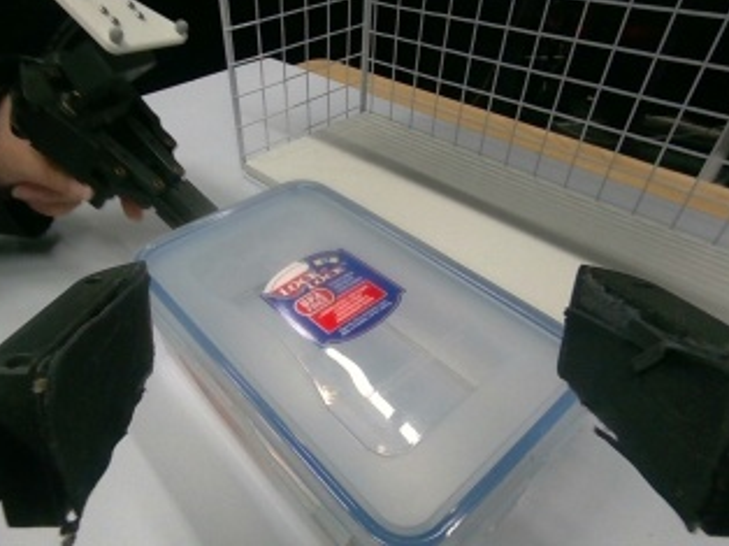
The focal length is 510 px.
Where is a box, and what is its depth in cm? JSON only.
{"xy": [370, 361], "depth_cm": 20.4}
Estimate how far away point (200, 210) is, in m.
0.294
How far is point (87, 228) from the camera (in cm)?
39.0
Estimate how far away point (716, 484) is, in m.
0.063
